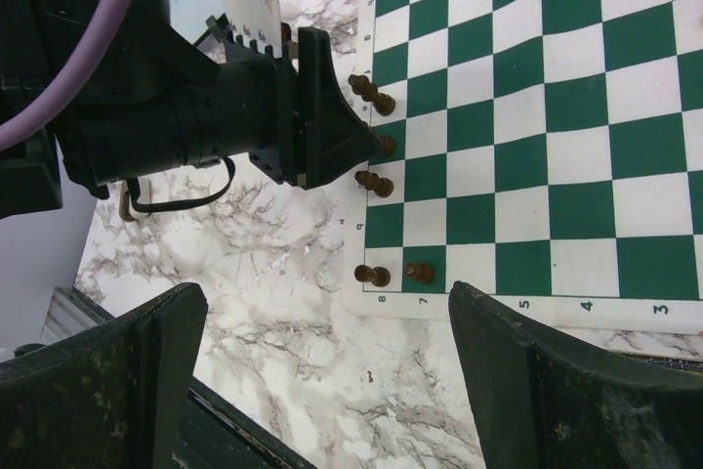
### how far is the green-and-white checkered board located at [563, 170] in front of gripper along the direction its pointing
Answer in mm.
Approx. 134 mm

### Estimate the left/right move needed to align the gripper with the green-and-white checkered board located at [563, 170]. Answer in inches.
Right 6.1 in

